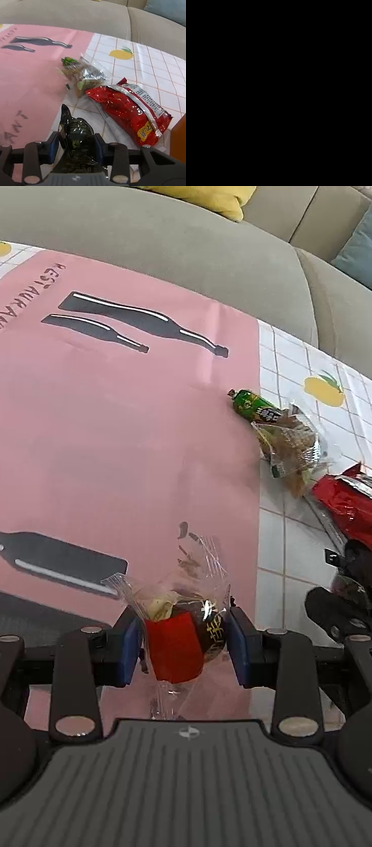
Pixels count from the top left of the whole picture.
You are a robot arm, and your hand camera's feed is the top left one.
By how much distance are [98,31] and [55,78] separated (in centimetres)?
27.9

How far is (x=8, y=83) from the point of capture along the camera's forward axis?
24.0 centimetres

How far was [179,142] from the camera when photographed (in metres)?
0.176

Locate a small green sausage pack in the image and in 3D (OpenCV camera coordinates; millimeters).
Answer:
(67, 61), at (-46, -60, 278)

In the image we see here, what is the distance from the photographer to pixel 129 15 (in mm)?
697

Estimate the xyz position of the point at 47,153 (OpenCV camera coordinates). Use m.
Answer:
(-0.027, 0.036, 0.082)

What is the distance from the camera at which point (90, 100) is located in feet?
0.790

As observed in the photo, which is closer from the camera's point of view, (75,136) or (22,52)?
(75,136)

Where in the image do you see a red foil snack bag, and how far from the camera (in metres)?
[129, 111], 0.192 metres

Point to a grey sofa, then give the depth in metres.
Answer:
(58, 11), 0.551 metres

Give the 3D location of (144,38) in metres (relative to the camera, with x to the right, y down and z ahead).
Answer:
(0.189, -0.196, 0.498)

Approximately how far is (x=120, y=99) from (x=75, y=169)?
118 mm

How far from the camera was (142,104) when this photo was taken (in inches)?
7.96

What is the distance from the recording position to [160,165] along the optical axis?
0.208ft

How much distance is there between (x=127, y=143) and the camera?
0.602 ft

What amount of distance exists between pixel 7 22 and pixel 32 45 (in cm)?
26.7

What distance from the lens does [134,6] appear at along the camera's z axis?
0.930m

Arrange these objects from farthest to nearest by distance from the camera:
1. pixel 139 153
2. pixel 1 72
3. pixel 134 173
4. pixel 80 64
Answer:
pixel 1 72
pixel 80 64
pixel 134 173
pixel 139 153

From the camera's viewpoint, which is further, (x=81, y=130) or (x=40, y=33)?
(x=40, y=33)

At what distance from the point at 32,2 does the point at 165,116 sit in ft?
2.664
